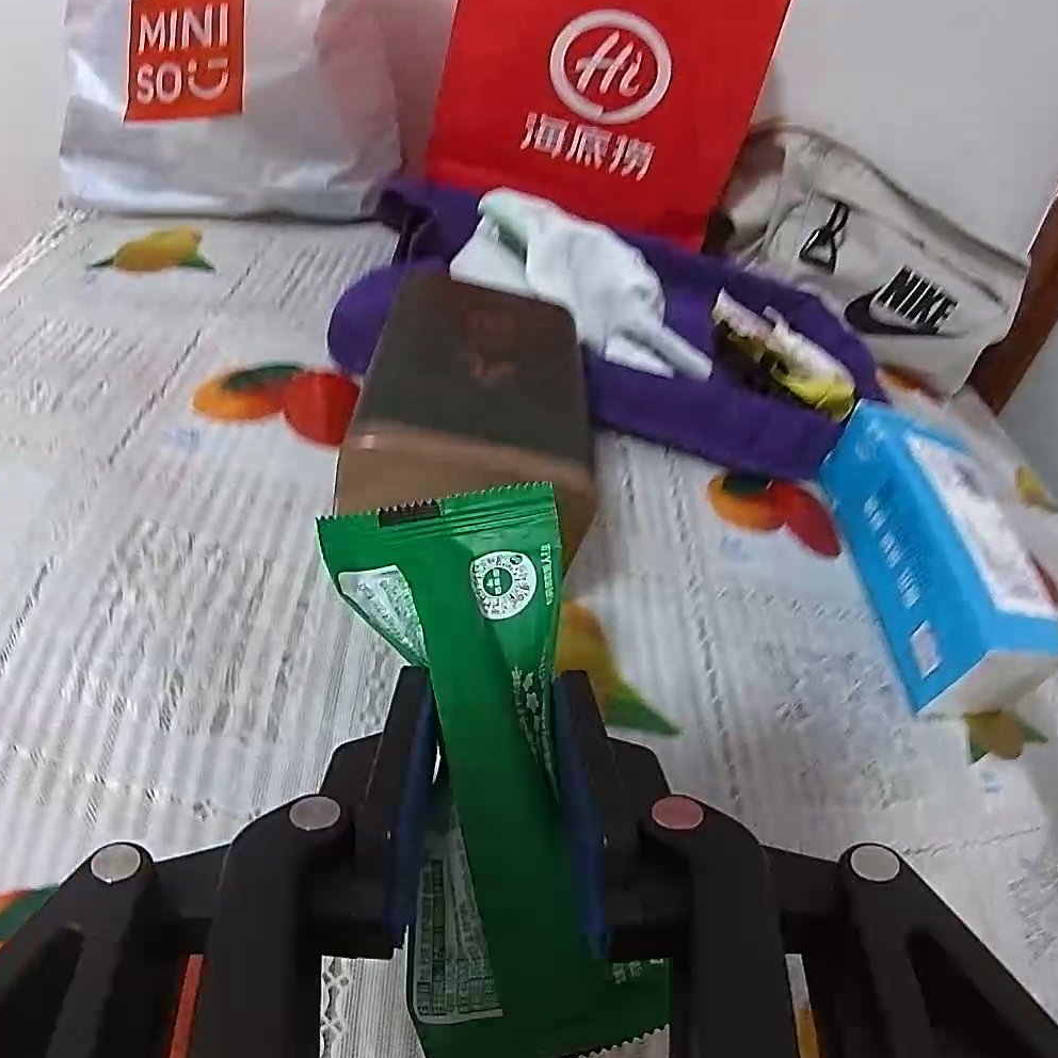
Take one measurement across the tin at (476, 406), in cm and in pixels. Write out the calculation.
Physical size ≈ 7.7 cm
Opposite edges: (362, 384), (592, 430)
Size in the image = sqrt((592 - 362)^2 + (430 - 384)^2) = 235 px
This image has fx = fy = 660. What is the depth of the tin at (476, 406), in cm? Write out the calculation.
Depth = focal length * physical size / size in the image = 660 * 7.7 / 235 = 21.6 cm
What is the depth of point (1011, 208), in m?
0.527
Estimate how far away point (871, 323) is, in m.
0.483
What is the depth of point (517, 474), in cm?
19.4
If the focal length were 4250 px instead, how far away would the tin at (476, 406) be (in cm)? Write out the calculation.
Depth = focal length * physical size / size in the image = 4250 * 7.7 / 235 = 139.3 cm
